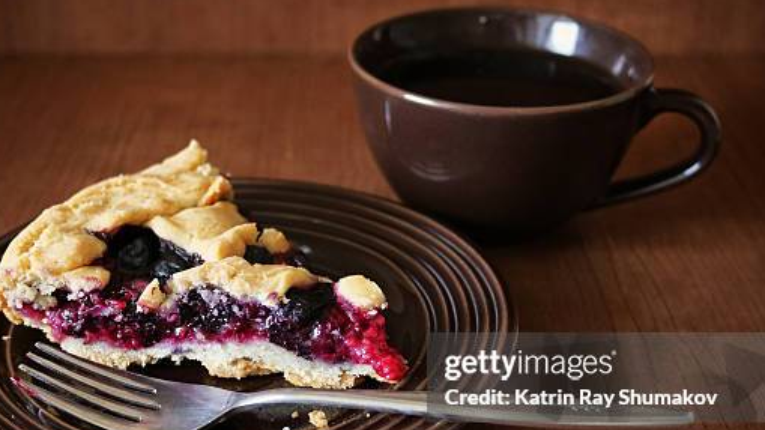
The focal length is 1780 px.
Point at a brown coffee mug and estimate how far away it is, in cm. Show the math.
Location: (516, 137)
Endpoints: (359, 104), (717, 143)
Span in pixels = sqrt((717 - 359)^2 + (143 - 104)^2) = 360 px
True span ≈ 11.3 cm
Distance = focal length * true span / span in pixels = 1780 * 11.3 / 360 = 55.9 cm
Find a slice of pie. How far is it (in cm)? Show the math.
Location: (188, 283)
Endpoints: (14, 241), (402, 358)
Span in pixels = sqrt((402 - 14)^2 + (358 - 241)^2) = 405 px
True span ≈ 11.7 cm
Distance = focal length * true span / span in pixels = 1780 * 11.7 / 405 = 51.4 cm
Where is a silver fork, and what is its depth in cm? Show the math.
Location: (214, 403)
Endpoints: (21, 391), (689, 421)
Span in pixels = sqrt((689 - 21)^2 + (421 - 391)^2) = 669 px
True span ≈ 18.0 cm
Distance = focal length * true span / span in pixels = 1780 * 18.0 / 669 = 47.9 cm
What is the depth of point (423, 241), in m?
0.551
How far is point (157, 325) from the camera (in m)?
0.514
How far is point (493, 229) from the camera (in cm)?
57.5
